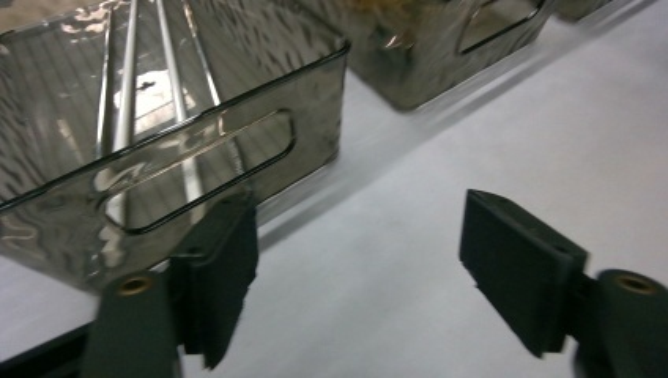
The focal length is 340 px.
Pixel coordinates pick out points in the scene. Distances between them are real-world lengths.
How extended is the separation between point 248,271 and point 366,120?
0.519 feet

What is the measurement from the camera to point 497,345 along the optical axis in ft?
0.496

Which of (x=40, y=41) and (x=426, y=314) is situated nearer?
(x=426, y=314)

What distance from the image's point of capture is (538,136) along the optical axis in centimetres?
21.8

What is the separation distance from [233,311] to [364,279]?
0.100 meters

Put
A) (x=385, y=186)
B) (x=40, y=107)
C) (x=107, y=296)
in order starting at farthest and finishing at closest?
(x=40, y=107)
(x=385, y=186)
(x=107, y=296)

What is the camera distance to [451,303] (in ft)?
0.529

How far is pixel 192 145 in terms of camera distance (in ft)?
0.419

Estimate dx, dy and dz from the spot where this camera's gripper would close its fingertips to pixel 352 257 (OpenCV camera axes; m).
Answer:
(0.000, 0.027, 0.060)

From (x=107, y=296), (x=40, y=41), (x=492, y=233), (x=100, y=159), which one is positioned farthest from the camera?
(x=40, y=41)

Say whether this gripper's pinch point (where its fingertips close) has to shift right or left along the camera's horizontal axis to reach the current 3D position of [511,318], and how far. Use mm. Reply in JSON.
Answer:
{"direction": "right", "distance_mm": 32}

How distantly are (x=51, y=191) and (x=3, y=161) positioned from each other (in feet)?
0.290

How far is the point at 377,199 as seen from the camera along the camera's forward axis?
19.2 centimetres

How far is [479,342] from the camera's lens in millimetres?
152

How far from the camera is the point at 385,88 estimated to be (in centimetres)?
22.5

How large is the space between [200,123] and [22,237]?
0.222 feet

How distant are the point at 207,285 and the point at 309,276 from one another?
107mm

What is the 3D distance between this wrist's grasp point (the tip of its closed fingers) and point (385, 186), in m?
0.086

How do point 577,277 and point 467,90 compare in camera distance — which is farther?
point 467,90

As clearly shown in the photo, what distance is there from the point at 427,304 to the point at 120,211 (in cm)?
16.3

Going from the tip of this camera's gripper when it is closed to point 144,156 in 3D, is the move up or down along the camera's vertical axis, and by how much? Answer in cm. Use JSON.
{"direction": "up", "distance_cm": 1.9}

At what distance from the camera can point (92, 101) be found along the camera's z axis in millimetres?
229

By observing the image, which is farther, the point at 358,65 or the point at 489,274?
the point at 358,65

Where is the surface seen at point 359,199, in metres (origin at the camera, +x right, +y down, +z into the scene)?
(0.015, 0.005, 0.192)

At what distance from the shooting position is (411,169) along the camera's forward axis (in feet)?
0.667

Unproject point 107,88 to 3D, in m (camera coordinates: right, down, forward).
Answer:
(-0.156, -0.070, 0.234)

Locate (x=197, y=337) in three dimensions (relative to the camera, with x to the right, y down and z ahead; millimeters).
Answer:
(-27, 29, 67)
